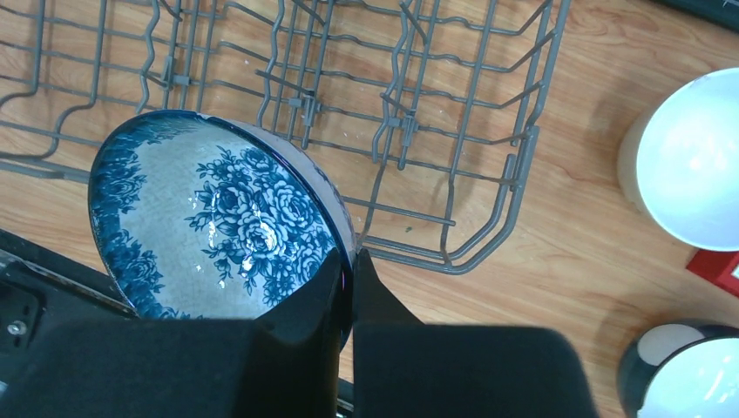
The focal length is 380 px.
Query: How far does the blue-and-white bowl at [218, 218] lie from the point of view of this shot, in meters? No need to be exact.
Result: Around 0.19 meters.
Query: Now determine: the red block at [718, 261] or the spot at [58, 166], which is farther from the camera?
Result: That's the spot at [58, 166].
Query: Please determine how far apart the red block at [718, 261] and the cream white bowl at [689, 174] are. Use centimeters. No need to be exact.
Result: Straight line: 7 centimeters.
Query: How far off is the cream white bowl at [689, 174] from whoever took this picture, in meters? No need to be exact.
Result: Roughly 0.29 meters from the viewpoint.
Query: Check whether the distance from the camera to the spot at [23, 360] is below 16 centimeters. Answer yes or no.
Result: No.
